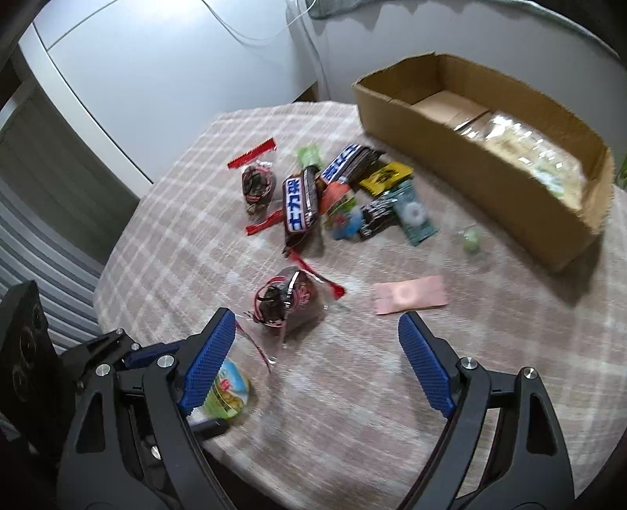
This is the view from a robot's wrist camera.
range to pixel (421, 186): 19.5cm.
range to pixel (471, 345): 12.2cm.
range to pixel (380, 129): 22.1cm.
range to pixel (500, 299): 12.9cm.
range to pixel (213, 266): 21.8cm.
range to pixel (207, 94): 40.7cm.
